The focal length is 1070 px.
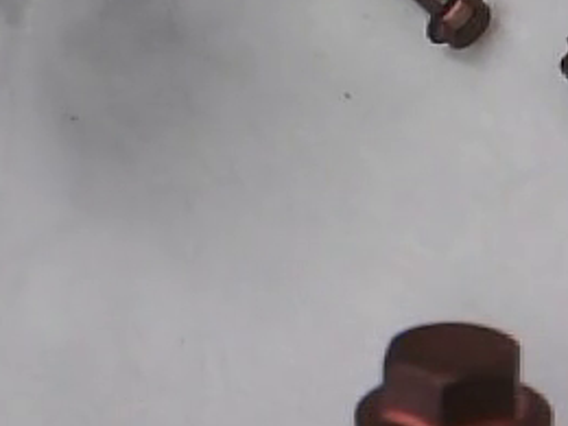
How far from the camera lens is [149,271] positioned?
0.345m

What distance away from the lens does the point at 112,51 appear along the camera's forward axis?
14.09 inches

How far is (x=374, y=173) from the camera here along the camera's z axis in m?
0.317

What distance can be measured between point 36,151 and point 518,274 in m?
0.166

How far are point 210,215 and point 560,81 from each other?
4.53 inches

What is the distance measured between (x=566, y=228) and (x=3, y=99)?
19.3 centimetres

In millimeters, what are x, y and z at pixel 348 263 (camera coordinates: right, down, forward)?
(19, 15, 318)

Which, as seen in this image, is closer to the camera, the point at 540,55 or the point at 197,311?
the point at 540,55

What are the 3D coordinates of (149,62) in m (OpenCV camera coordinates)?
(-0.042, -0.048, 0.352)

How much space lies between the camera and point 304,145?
1.073ft

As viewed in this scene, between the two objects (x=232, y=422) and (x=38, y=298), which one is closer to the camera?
(x=232, y=422)

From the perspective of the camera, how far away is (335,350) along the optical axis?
0.318 m

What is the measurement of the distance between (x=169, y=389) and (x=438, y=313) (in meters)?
0.088

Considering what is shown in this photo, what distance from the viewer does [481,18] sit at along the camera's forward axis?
298mm

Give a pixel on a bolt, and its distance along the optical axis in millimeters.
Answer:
(451,379), 100 millimeters

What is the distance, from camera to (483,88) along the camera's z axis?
0.305 metres

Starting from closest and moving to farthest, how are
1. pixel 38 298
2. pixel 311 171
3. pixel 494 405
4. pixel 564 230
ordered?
pixel 494 405
pixel 564 230
pixel 311 171
pixel 38 298

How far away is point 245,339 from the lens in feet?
1.083
